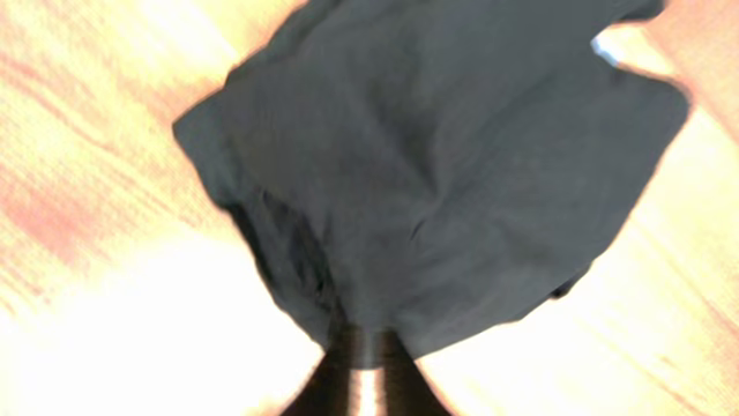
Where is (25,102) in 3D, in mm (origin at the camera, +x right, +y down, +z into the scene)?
(-341, -106, 368)

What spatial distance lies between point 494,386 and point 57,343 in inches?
18.95

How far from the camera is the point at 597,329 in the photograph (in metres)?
0.46

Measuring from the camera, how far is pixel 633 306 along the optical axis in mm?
465

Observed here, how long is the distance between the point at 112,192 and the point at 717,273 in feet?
2.38

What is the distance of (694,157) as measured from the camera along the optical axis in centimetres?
46.5

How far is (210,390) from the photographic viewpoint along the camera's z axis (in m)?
0.40

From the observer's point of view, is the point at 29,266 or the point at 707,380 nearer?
the point at 29,266

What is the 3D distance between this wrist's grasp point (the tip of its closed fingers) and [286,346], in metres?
0.35

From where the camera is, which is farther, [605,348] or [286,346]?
[605,348]

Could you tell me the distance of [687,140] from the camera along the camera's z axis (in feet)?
1.52

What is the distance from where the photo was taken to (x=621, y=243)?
0.46 metres

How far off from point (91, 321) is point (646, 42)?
0.70 m

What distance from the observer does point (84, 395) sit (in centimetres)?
38.8

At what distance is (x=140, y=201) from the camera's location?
1.266 feet

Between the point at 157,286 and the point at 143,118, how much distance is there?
17.4 centimetres

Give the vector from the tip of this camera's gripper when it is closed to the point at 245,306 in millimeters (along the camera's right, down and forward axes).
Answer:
(-135, 72, 310)

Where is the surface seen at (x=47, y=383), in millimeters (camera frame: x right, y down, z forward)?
(-333, 179, 383)

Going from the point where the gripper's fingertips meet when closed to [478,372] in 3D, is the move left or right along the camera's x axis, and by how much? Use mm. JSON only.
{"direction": "right", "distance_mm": 129}

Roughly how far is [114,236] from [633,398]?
2.099ft

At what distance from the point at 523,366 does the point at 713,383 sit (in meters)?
0.27

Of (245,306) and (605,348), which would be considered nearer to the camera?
(245,306)

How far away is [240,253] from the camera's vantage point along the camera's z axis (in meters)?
0.40

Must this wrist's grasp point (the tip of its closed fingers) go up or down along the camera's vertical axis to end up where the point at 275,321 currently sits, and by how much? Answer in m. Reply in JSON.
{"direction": "down", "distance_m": 0.090}

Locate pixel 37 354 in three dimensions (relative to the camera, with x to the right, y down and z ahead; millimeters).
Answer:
(-341, 149, 381)
